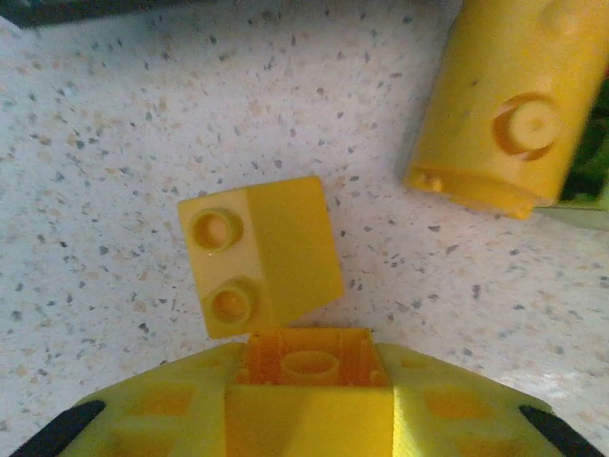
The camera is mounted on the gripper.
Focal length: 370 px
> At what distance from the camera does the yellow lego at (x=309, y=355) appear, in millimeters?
92 millimeters
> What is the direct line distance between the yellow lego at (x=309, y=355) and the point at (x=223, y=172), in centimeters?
5.6 centimeters
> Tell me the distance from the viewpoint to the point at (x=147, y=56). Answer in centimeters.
10.6 centimeters
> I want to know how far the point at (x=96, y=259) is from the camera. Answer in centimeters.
11.2 centimeters
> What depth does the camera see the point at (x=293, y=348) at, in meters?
0.098 meters
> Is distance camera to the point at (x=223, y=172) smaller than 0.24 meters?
yes
